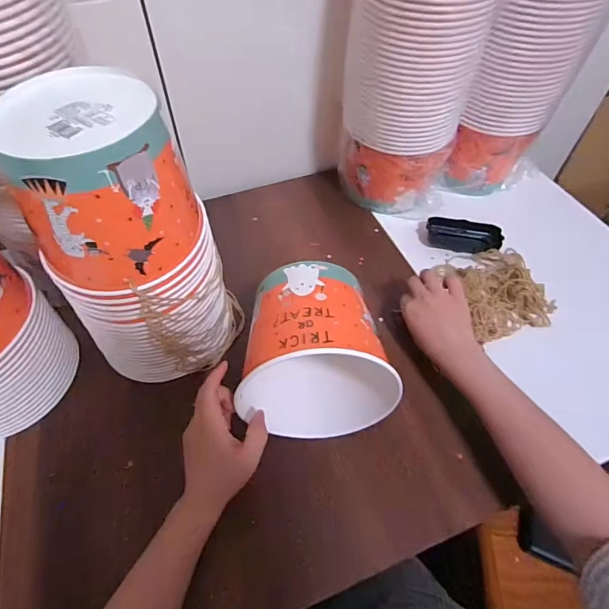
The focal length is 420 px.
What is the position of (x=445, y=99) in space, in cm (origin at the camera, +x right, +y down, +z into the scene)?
(18.5, -27.3, 53.7)

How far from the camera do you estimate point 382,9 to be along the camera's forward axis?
1.547 feet

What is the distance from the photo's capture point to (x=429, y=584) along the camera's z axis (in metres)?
0.55

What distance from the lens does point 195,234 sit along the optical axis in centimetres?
40.1

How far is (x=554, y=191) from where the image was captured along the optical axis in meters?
0.72

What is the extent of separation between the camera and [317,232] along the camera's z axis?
0.66 meters

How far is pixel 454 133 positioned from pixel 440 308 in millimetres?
273

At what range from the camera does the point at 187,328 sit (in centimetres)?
45.9

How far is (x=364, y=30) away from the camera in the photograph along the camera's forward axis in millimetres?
494

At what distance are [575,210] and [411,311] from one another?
410 millimetres

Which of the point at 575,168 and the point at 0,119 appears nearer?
the point at 0,119

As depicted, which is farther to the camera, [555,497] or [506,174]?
[506,174]

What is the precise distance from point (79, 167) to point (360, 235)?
458 millimetres

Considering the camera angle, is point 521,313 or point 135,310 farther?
point 521,313

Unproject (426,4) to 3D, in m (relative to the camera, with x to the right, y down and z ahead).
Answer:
(0.141, -0.350, 0.458)

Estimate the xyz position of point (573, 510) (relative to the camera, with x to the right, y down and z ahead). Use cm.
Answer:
(23.8, 18.0, 40.0)

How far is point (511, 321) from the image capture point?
578mm

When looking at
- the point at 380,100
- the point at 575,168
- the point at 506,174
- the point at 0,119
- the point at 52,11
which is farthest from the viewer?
the point at 575,168

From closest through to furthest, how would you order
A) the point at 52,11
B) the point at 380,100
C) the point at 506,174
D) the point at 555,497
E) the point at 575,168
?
the point at 52,11 → the point at 555,497 → the point at 380,100 → the point at 506,174 → the point at 575,168

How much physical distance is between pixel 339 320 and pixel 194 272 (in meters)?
0.15

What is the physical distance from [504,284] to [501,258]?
63 millimetres

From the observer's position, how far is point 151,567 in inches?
15.25

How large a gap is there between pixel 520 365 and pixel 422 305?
0.36 metres
